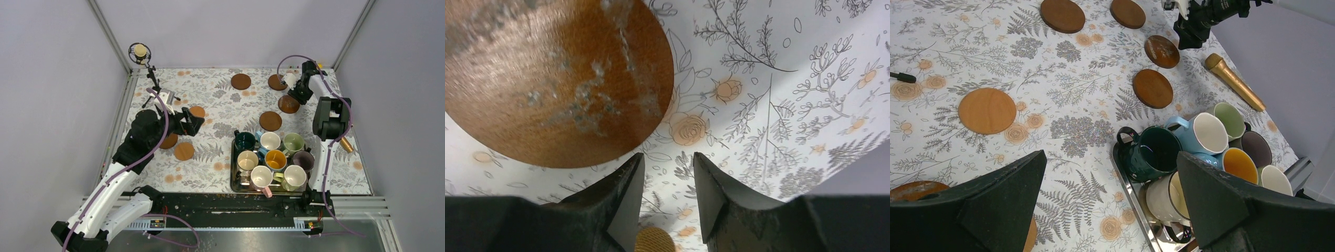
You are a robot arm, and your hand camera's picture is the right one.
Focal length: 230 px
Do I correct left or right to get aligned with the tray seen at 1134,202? Right.
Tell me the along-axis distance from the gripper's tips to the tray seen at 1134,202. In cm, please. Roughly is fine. About 8cm.
